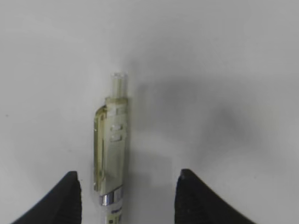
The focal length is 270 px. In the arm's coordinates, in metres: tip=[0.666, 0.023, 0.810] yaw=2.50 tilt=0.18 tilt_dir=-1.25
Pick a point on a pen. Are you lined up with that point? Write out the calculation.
Pen: at (111, 180)
Going straight down, the gripper lands at: (130, 162)
Error right in the image: about -0.009 m
Error up in the image: about -0.007 m
Image right, in the arm's axes = (cos(yaw), sin(yaw)) = (cos(2.50), sin(2.50)) = (-0.801, 0.598)
Image up, in the arm's axes = (-sin(yaw), cos(yaw)) = (-0.598, -0.801)
Move = error right * image right + error up * image up = -0.009 * (-0.801, 0.598) + (-0.007) * (-0.598, -0.801) = (0.011, 0.000) m
New position = tip + move = (0.666, 0.023) + (0.011, 0.000) = (0.677, 0.023) m
Distance to move = sqrt(0.011^2 + 0.000^2) = 0.011 m
Lined up (within 0.02 m)? 0.011 < 0.02, so yes
